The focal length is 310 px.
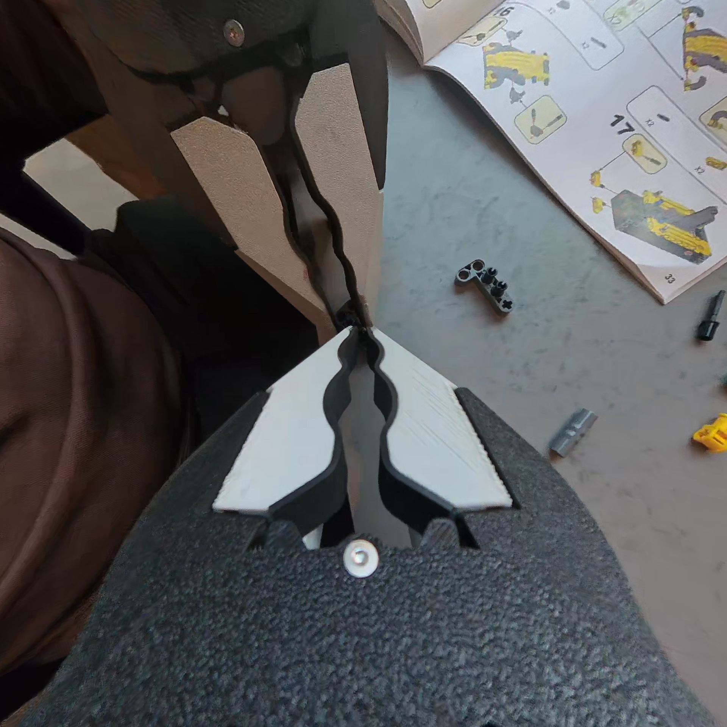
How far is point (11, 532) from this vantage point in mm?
173

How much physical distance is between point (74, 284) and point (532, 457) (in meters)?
0.32

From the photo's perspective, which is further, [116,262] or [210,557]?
[116,262]

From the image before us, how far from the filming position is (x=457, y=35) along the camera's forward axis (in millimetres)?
175

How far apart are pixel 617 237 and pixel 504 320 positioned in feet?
0.21

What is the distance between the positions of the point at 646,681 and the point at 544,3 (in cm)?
26.7

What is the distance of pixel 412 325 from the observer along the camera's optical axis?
0.16 meters

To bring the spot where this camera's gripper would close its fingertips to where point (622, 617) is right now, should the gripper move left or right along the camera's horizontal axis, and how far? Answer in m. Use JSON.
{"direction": "right", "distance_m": 0.041}

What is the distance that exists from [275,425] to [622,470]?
0.501 ft

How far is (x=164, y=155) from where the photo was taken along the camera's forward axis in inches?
4.12

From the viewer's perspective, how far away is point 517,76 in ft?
0.52

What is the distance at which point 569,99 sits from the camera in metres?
0.16

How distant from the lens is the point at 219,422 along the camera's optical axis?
272mm

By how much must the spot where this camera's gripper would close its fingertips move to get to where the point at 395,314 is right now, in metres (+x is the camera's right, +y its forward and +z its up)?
(0.018, 0.010, 0.012)

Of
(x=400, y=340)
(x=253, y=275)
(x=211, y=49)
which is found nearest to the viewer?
(x=211, y=49)

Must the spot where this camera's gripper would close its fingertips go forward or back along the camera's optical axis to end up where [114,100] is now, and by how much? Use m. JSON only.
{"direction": "back", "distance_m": 0.057}

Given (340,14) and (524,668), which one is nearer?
(524,668)

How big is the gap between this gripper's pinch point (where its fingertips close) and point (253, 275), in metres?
0.21

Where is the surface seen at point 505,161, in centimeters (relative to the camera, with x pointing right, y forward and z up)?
(7.7, 16.4, 10.9)

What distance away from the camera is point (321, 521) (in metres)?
0.07

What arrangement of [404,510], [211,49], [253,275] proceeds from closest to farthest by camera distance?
[404,510] < [211,49] < [253,275]

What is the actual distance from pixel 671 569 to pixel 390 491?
0.480 feet

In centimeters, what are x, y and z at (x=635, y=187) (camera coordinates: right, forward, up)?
(13.4, 15.0, 8.6)

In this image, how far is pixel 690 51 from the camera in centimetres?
15.1

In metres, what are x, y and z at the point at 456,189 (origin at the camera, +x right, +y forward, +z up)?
(0.051, 0.167, 0.095)

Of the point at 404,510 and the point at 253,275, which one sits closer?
the point at 404,510

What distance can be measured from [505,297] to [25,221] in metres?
0.51
